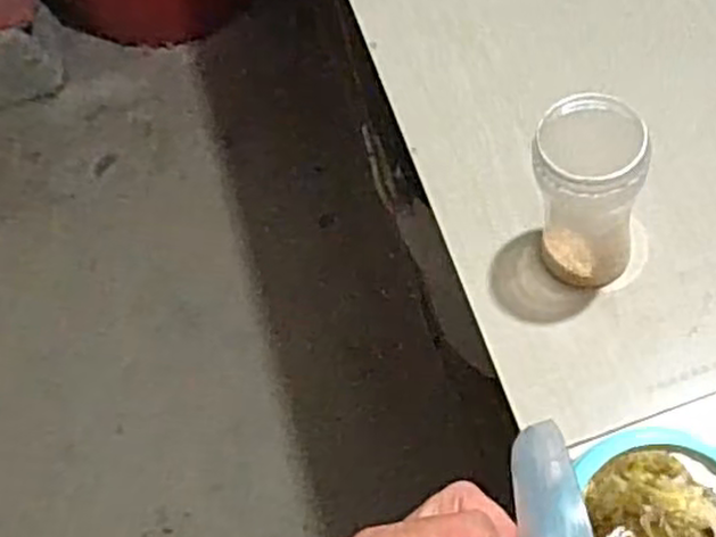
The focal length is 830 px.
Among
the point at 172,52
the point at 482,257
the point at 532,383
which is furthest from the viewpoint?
the point at 172,52

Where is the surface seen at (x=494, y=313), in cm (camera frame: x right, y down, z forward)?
(8.7, 2.8, 51.3)

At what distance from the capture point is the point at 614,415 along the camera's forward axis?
1.516ft

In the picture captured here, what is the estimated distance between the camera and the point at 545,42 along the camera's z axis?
62.4 centimetres

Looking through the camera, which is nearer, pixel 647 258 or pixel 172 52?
pixel 647 258

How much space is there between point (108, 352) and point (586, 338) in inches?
45.95

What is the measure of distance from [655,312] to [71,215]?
138.1cm

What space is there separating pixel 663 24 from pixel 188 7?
51.61 inches

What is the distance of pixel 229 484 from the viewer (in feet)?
4.314

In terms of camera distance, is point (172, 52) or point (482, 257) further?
point (172, 52)

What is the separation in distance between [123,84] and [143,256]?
16.45 inches

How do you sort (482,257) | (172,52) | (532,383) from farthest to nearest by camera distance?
(172,52) > (482,257) > (532,383)

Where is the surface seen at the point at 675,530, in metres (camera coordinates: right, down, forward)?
(0.094, 0.078, 0.229)

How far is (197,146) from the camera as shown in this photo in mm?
1661

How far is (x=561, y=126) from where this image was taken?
47.3cm

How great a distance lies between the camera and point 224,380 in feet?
4.545

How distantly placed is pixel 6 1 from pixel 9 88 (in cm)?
15.8

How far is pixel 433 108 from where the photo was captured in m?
0.610

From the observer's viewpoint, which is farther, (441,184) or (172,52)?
(172,52)

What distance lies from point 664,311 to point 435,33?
0.952ft

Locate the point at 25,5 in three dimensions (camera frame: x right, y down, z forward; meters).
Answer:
(-0.608, -0.495, 1.776)

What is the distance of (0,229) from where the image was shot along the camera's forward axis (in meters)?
1.694

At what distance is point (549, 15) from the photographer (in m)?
0.637
